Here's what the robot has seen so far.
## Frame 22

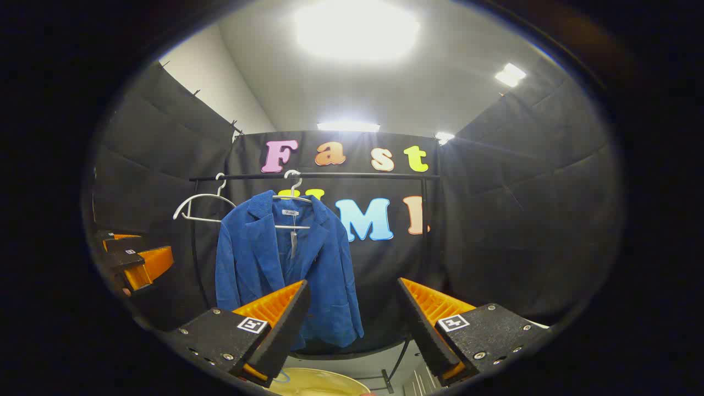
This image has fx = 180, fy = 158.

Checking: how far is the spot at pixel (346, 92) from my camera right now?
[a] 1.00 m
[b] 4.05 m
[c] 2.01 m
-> c
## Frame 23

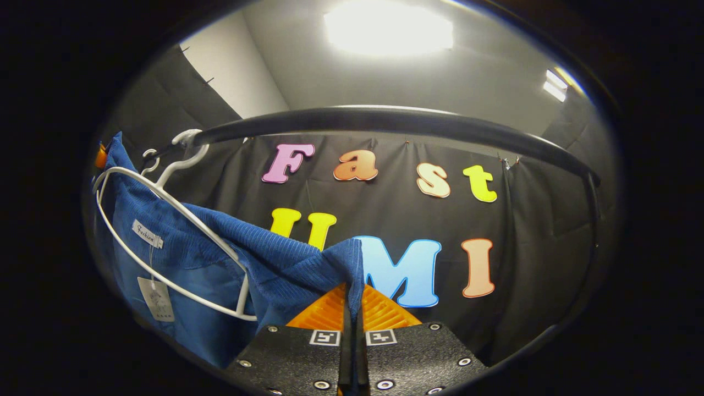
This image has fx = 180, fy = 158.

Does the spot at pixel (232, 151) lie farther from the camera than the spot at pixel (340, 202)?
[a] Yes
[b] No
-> a
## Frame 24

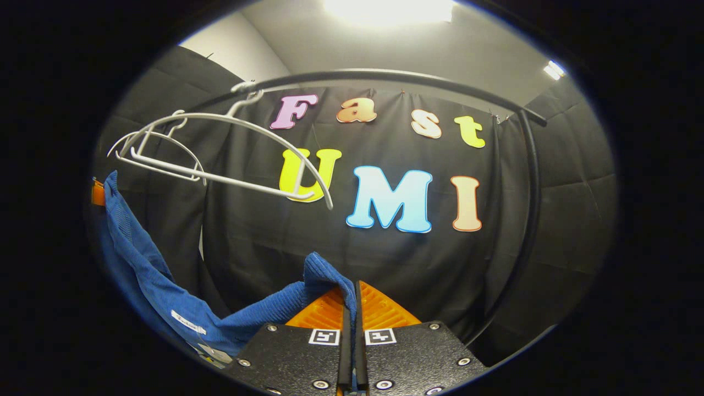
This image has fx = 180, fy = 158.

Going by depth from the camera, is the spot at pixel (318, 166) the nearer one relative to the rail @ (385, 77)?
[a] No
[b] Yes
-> a
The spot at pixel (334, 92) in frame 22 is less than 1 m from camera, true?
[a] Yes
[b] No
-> b
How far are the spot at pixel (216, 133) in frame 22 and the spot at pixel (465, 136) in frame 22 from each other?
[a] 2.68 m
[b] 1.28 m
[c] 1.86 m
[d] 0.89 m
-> c
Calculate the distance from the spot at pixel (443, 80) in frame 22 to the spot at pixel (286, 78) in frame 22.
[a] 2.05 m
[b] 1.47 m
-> a
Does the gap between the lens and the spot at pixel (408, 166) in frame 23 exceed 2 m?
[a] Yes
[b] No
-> b
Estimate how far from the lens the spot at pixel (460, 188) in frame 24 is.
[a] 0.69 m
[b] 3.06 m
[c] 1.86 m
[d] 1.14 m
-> a
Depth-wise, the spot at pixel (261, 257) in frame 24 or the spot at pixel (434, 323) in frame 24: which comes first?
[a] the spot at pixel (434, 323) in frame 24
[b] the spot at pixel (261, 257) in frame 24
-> a
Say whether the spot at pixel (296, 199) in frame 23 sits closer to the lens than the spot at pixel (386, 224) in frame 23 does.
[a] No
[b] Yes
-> a
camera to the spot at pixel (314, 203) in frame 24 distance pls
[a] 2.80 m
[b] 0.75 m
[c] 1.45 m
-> b
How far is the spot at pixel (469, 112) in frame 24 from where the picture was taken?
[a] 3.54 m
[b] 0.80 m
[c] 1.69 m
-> b
